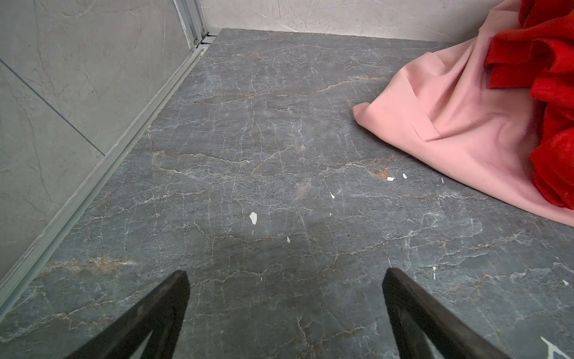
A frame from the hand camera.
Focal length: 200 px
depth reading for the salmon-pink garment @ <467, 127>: 194 mm
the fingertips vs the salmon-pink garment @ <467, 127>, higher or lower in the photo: Lower
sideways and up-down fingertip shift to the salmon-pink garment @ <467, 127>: Right 177 mm, up 35 mm
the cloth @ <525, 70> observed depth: 183 mm
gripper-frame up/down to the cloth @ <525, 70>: Up 82 mm
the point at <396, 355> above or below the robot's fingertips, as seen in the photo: Below
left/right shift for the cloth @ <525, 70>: Right 220 mm
